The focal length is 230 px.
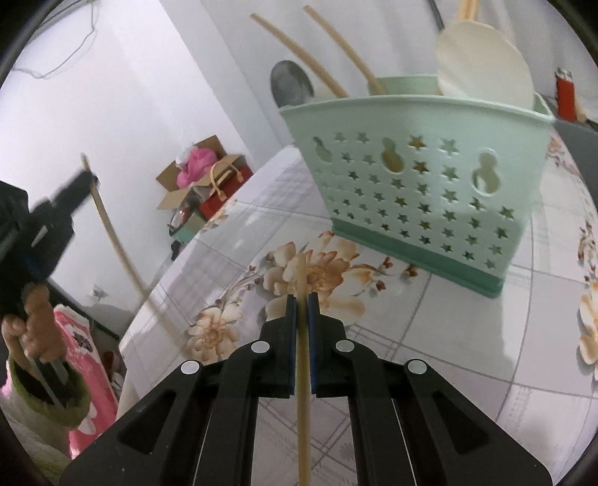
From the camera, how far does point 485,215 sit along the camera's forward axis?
10.1cm

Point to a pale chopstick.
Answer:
(123, 258)

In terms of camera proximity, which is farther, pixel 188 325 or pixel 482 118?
pixel 188 325

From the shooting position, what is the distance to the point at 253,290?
9.51 inches

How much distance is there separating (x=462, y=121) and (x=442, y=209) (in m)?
0.062

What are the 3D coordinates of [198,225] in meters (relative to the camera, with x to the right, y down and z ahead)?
(-0.577, -0.110, 1.147)

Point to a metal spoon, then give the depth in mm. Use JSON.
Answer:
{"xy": [292, 84], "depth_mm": 158}

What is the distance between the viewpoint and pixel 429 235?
0.151 meters

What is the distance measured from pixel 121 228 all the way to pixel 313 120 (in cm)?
151.5

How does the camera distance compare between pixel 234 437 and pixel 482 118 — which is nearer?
pixel 234 437

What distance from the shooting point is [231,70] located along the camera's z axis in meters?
0.875

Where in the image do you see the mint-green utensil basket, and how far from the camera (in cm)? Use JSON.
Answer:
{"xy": [422, 187], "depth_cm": 12.5}

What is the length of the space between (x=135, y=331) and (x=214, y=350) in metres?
0.181

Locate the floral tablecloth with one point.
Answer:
(430,359)

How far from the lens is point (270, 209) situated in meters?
0.334

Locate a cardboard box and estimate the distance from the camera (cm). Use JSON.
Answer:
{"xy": [191, 180], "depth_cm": 112.2}

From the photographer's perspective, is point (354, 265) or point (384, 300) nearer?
point (384, 300)

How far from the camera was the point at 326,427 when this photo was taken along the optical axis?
12.6 centimetres

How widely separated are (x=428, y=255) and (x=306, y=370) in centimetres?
12.8

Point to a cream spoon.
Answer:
(486, 64)

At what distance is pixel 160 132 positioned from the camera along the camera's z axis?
1.148 m

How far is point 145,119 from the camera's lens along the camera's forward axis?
1.036 m

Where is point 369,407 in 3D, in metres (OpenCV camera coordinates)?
(0.017, 0.044, 0.050)
